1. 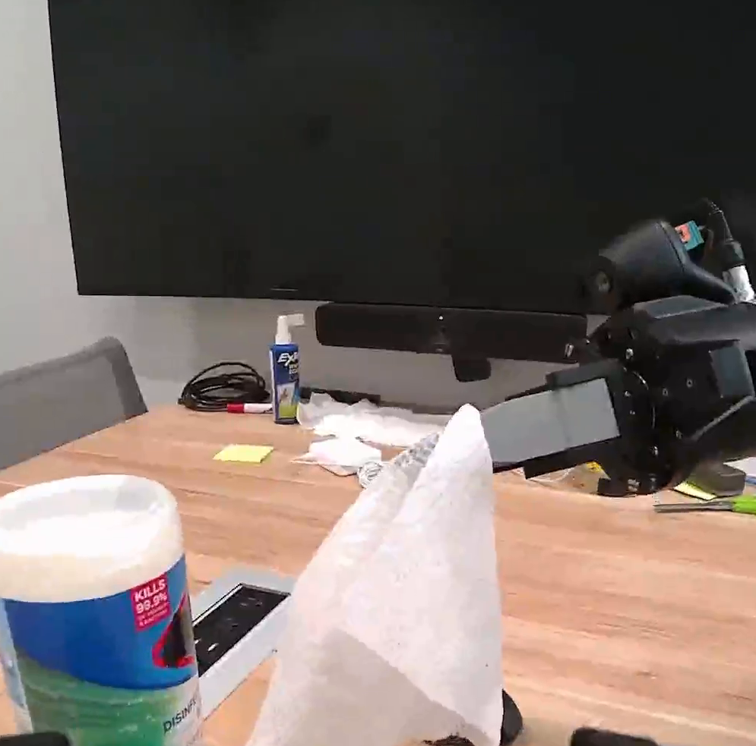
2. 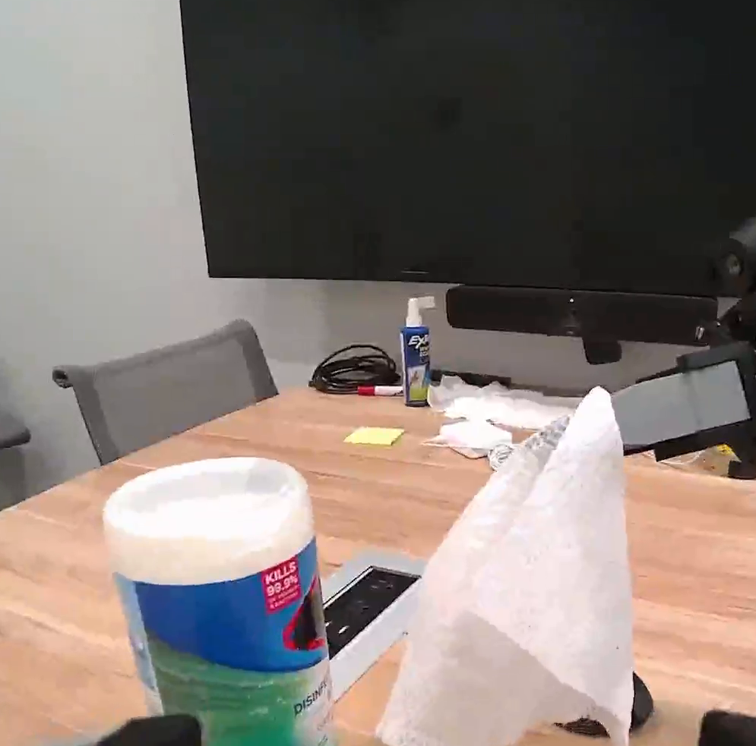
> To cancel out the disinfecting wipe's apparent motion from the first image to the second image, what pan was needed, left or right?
right
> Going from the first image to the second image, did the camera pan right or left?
left
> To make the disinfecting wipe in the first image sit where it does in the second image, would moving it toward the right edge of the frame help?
yes
